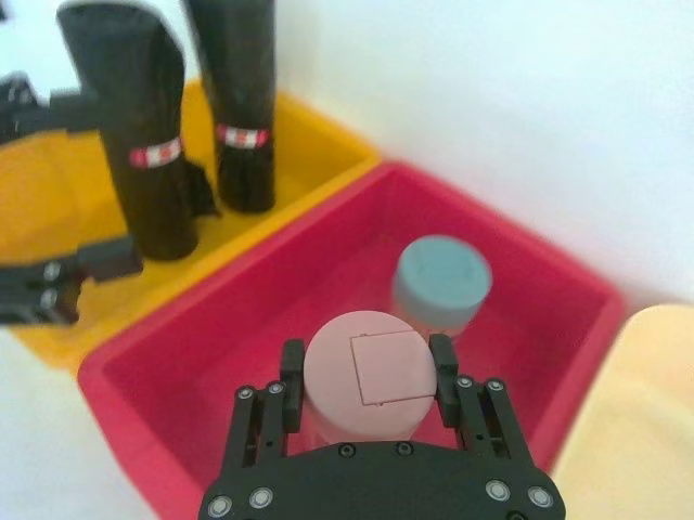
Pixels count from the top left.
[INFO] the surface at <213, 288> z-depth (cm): 21.9
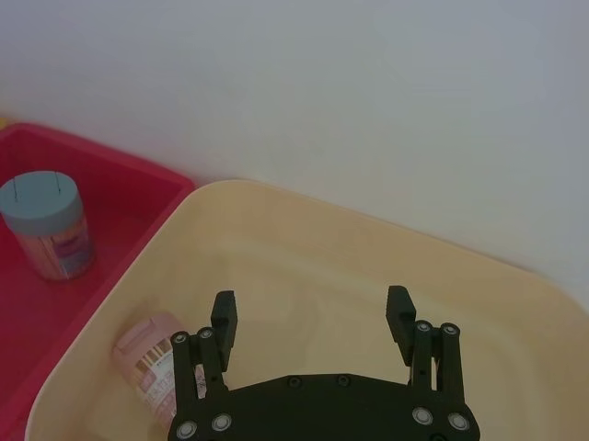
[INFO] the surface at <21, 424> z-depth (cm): 17.1
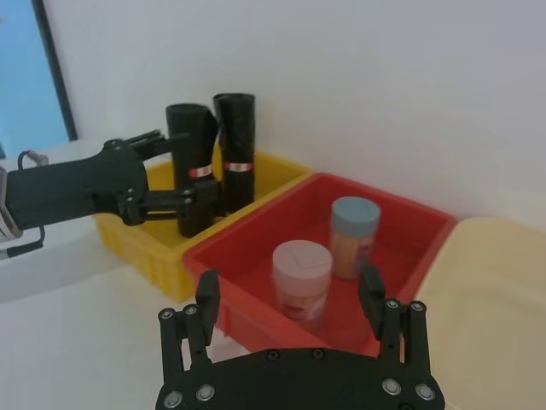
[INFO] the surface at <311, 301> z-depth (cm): 26.7
